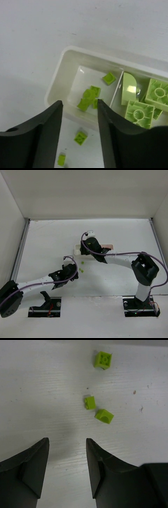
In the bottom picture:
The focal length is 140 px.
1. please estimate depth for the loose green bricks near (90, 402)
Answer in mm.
171 millimetres from the camera.
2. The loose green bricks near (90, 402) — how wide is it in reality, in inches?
My estimate is 0.5 inches.
